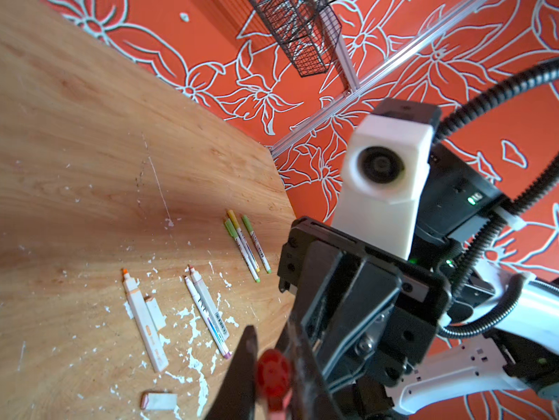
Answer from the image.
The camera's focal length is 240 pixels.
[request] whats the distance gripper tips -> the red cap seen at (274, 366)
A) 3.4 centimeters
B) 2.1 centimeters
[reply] B) 2.1 centimeters
